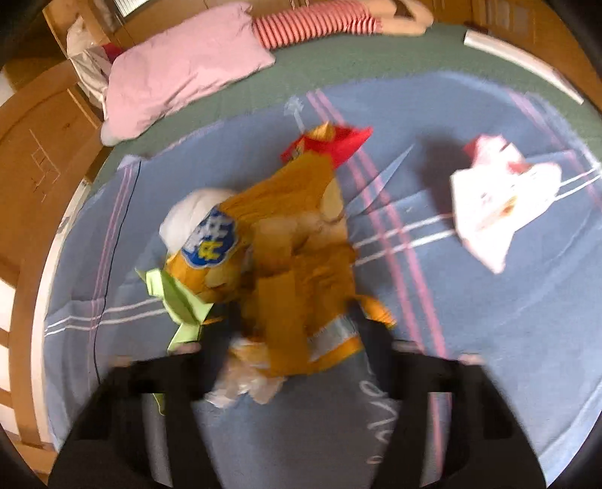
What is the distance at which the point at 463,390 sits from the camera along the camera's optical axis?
0.049m

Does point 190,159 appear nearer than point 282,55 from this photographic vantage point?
Yes

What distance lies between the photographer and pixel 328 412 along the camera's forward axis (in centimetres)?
11.5

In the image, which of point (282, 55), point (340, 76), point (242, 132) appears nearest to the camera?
point (242, 132)

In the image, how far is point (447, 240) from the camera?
0.146 meters

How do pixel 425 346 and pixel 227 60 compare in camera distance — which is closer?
pixel 425 346

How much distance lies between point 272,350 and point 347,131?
164 mm

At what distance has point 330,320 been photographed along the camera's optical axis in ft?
0.381

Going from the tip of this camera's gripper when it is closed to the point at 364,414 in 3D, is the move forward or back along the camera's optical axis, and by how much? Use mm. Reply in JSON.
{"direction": "back", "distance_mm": 20}

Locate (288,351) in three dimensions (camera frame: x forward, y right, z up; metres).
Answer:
(0.109, -0.005, -0.055)

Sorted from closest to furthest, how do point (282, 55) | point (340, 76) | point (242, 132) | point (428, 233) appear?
point (428, 233), point (242, 132), point (340, 76), point (282, 55)

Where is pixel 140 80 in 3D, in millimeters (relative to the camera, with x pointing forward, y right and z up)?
(418, -452, 470)

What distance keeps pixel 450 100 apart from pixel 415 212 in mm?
226

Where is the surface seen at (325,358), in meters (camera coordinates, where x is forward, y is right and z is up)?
(0.112, 0.015, -0.061)

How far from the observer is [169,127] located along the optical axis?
0.420 m

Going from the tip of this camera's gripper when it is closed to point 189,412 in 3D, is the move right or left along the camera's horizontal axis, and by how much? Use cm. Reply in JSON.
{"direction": "left", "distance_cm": 3.1}

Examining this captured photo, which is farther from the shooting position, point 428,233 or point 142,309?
point 142,309

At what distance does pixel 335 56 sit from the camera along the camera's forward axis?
403mm

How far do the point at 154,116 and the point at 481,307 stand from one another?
2.373 ft

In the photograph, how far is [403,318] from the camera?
132 millimetres

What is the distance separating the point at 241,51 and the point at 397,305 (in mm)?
670

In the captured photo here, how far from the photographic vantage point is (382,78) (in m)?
0.293

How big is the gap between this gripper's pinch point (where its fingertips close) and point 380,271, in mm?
63

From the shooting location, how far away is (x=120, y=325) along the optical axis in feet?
0.609

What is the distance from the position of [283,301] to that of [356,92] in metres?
0.316

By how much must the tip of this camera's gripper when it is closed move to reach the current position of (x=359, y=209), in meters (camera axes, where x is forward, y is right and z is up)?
(0.051, 0.048, 0.064)

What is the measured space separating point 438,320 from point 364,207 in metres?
0.104
